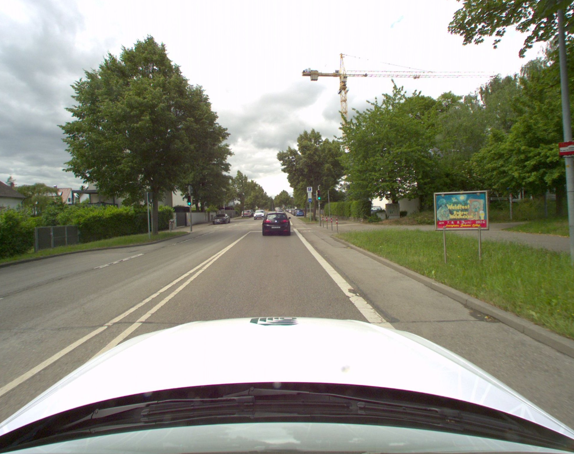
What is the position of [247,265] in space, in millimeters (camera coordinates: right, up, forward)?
(-1143, -1053, 8023)

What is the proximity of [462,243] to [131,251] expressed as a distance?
13.0 metres

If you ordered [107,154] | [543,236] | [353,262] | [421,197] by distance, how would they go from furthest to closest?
[421,197]
[107,154]
[543,236]
[353,262]

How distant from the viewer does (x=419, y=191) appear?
2242cm

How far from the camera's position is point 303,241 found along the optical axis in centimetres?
1376

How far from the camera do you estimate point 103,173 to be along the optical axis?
16.1m

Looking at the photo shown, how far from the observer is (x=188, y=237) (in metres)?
19.0

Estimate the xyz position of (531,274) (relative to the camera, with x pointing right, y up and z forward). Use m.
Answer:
(4.11, -0.78, 5.15)

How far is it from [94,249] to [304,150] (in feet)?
74.2

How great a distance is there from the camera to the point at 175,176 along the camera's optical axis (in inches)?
690

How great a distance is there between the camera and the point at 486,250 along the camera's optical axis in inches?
318

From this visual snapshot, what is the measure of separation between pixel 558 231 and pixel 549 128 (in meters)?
5.37

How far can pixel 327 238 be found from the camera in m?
14.9

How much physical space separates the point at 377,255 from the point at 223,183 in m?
40.9

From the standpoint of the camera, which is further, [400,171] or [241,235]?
[400,171]

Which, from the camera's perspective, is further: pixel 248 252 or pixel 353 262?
pixel 248 252

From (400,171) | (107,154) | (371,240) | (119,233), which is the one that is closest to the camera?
(371,240)

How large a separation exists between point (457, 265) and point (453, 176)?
2114 centimetres

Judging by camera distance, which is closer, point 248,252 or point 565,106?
point 565,106

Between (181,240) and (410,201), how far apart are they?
21682 millimetres

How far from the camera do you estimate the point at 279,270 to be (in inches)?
283

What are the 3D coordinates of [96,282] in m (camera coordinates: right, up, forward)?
(-4.43, -1.28, 6.42)

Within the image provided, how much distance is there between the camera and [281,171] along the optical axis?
33160mm
